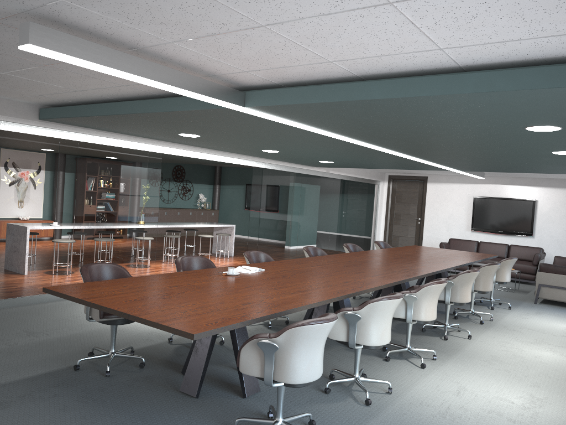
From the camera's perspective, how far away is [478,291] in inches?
242

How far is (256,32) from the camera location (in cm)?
242

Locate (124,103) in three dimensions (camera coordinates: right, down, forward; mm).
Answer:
(-1436, -981, 4429)

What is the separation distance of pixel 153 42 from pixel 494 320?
18.1 ft

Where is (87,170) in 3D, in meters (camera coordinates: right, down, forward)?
(-2.36, -0.51, 5.92)

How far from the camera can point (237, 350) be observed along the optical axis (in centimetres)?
341

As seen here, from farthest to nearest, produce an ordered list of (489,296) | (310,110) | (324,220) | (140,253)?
1. (324,220)
2. (489,296)
3. (140,253)
4. (310,110)

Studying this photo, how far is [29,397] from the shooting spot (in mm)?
3148

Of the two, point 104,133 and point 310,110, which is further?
point 104,133

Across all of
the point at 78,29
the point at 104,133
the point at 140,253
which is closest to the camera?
the point at 78,29

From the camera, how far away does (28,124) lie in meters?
5.25

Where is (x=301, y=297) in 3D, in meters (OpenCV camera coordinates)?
(0.13, 0.59, 3.40)

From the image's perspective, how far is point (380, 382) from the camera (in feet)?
11.9

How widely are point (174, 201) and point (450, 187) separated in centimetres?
789

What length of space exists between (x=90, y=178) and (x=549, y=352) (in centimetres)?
547

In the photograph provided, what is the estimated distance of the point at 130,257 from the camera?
6523 millimetres

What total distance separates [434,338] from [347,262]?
48.2 inches

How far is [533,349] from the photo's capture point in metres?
5.09

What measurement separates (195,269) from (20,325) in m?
1.74

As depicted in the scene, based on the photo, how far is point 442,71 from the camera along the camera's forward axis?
287 centimetres

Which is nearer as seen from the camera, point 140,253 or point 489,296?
point 140,253

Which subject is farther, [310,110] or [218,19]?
[310,110]

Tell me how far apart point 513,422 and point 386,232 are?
958 centimetres
